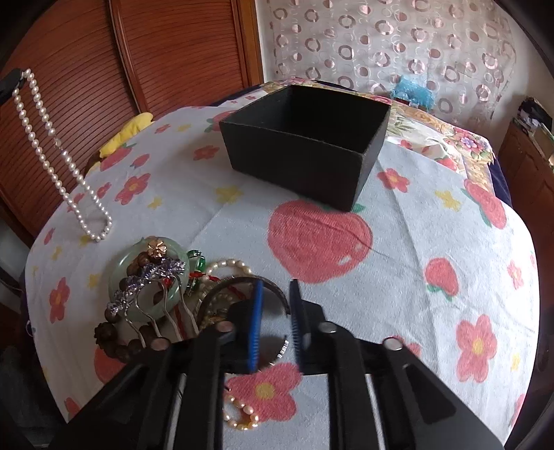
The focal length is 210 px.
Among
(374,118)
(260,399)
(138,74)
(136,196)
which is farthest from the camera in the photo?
(138,74)

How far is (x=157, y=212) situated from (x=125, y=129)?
524 millimetres

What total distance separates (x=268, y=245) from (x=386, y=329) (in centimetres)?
10.0

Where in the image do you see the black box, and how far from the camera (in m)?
(304, 138), 0.133 m

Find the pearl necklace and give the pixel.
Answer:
(39, 150)

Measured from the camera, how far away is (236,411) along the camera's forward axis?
89 millimetres

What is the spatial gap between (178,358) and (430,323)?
0.146m

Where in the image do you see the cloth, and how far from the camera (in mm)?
(432, 311), 110 mm

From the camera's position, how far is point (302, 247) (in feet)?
0.495

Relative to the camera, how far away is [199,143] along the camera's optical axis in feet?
0.844

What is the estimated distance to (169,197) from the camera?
0.198 metres

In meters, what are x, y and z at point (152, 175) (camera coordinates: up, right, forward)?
(0.072, -0.154, 0.228)

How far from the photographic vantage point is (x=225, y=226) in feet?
0.552

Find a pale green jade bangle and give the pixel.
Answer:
(121,277)

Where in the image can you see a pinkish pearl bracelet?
[239,411]

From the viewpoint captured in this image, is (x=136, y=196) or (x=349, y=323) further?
(x=136, y=196)

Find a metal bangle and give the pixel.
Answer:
[239, 280]

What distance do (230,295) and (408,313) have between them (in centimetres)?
11.8

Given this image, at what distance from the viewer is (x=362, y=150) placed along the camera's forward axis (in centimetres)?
21.5

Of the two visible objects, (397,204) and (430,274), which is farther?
(397,204)

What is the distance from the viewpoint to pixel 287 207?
0.571ft

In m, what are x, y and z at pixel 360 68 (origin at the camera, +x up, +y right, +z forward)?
(1.444, 0.736, 1.334)

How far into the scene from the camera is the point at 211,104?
0.958 meters
